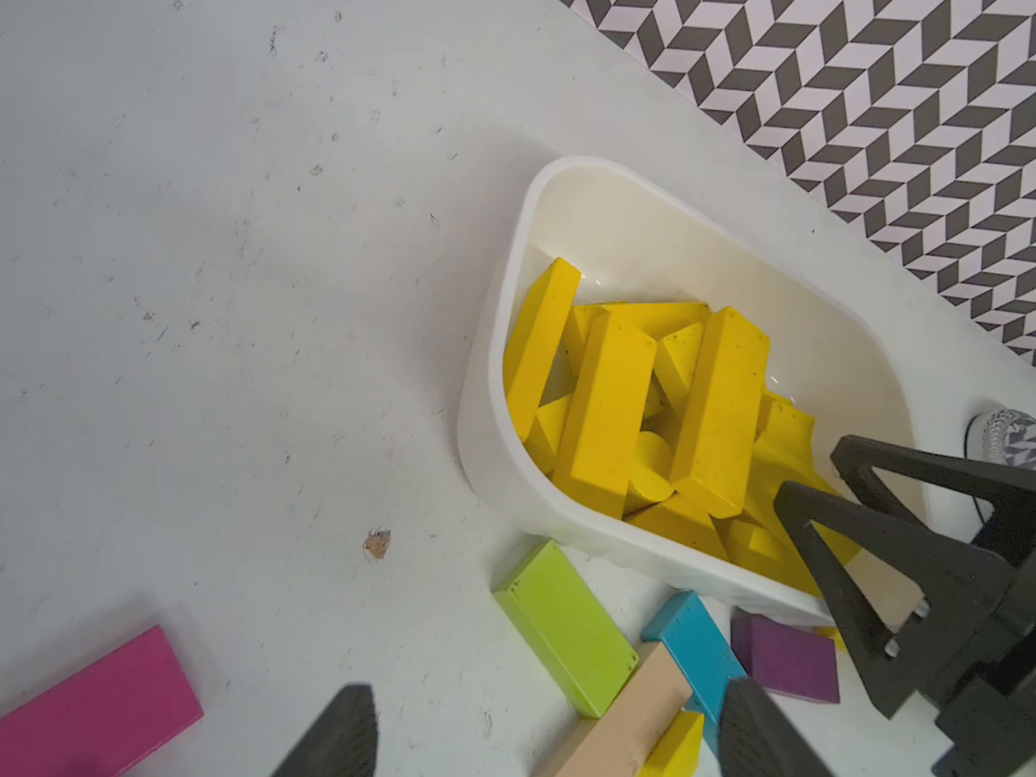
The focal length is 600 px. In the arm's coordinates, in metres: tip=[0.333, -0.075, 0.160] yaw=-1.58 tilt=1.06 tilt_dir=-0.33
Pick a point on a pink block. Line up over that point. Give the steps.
Pink block: at (22, 772)
Going straight down, the gripper lands at: (309, 699)
Gap right in the image: about -0.074 m
Gap up in the image: about -0.016 m
Image right, in the arm's axes = (cos(yaw), sin(yaw)) = (cos(-1.58), sin(-1.58)) = (-0.009, -1.000)
Image up, in the arm's axes = (-sin(yaw), cos(yaw)) = (1.000, -0.009)
Move = gap right * image right + gap up * image up = -0.074 * (-0.009, -1.000) + (-0.016) * (1.000, -0.009) = (-0.015, 0.074) m
New position = tip + move = (0.333, -0.075) + (-0.015, 0.074) = (0.318, -0.001) m
Distance to move = sqrt((-0.015)^2 + 0.074^2) = 0.076 m
Lined up to begin with (within 0.02 m)? 0.076 >= 0.02, so no
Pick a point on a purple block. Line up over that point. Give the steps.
Purple block: at (787, 656)
Going straight down, the gripper lands at: (309, 699)
Gap right in the image: about 0.223 m
Gap up in the image: about 0.019 m
Image right, in the arm's axes = (cos(yaw), sin(yaw)) = (cos(-1.58), sin(-1.58)) = (-0.009, -1.000)
Image up, in the arm's axes = (-sin(yaw), cos(yaw)) = (1.000, -0.009)
Move = gap right * image right + gap up * image up = 0.223 * (-0.009, -1.000) + 0.019 * (1.000, -0.009) = (0.017, -0.223) m
New position = tip + move = (0.333, -0.075) + (0.017, -0.223) = (0.350, -0.298) m
Distance to move = sqrt(0.017^2 + (-0.223)^2) = 0.224 m
Lined up to begin with (within 0.02 m)? 0.224 >= 0.02, so no
